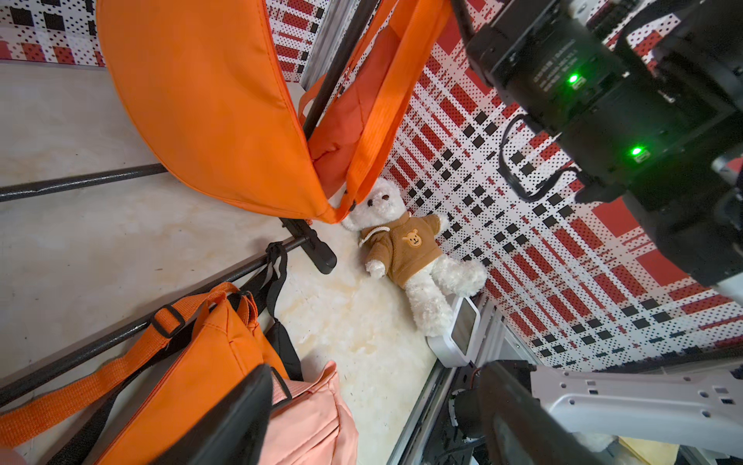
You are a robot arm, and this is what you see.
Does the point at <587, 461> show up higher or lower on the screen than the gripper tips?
lower
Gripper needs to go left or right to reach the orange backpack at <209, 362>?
left
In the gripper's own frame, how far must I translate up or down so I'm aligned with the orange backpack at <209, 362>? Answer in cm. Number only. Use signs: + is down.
13.9
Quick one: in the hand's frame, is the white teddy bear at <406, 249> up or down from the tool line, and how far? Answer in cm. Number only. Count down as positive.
16.3
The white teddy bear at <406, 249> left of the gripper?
no
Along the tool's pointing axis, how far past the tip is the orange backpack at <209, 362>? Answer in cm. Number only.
11.4
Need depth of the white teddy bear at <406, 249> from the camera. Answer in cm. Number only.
48.8
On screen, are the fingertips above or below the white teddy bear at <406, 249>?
below
